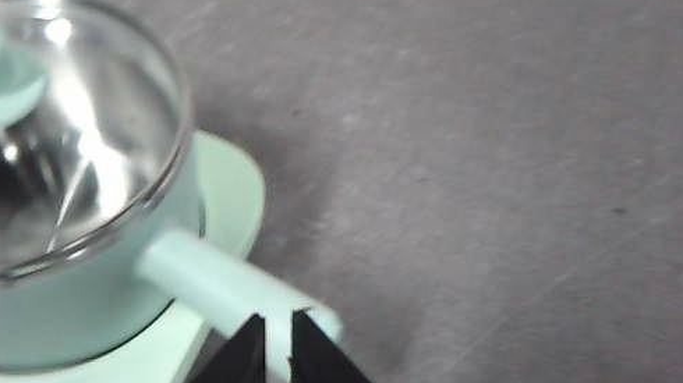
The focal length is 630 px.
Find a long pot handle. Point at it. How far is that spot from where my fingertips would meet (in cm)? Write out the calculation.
Where the fingertips would meet: pixel (280, 333), depth ≈ 12.3 cm
Long pot handle: pixel (216, 283), depth ≈ 24.4 cm
Ahead = object depth − fingertip depth = 24.4 − 12.3 = 12.1 cm
Right of the fingertips ≈ -2.4 cm
Down from the fingertips ≈ 0.9 cm
Total distance = √(ahead² + right² + down²) = √(12.1² + (-2.4)² + 0.9²) = 12.4 cm
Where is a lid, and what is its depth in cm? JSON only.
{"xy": [24, 170], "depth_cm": 31.2}
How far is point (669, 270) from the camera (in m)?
0.39
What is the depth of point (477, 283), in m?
0.38
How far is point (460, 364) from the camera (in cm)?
35.0
